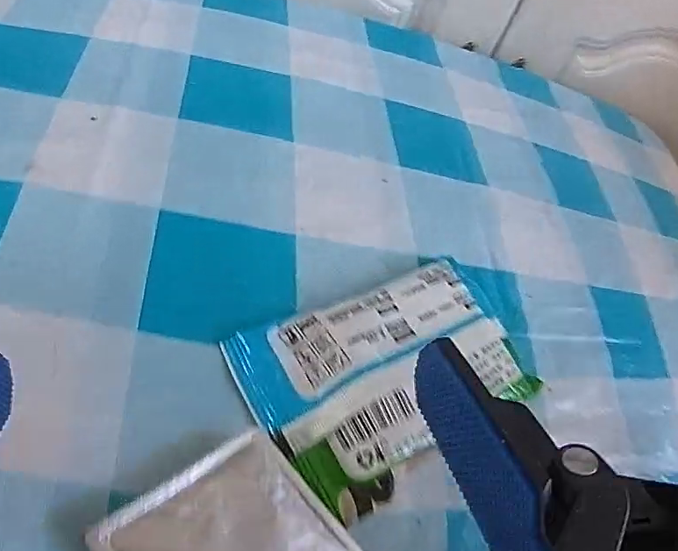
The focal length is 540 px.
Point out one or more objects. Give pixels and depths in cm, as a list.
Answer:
- blue-and-white checked plastic cloth (221, 174): 22.5 cm

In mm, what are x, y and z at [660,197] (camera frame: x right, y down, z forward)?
(269, -51, 383)

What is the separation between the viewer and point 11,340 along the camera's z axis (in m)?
0.151

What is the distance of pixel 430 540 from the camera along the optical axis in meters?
0.172

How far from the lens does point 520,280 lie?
260 mm

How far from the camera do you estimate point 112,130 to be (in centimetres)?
21.5

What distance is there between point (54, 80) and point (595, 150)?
0.372 meters

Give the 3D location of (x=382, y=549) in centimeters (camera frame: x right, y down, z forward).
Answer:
(1.9, 9.2, 16.4)

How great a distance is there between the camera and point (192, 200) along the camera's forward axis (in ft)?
0.693

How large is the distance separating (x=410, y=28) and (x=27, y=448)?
1.230 feet

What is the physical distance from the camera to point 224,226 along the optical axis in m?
0.211

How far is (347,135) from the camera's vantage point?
0.888 ft

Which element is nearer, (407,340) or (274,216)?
(407,340)

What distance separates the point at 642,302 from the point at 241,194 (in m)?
0.247

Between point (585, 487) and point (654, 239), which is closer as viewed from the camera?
point (585, 487)

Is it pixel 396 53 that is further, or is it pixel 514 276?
pixel 396 53

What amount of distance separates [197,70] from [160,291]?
13.6cm

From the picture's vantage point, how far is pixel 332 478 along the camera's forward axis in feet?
0.543
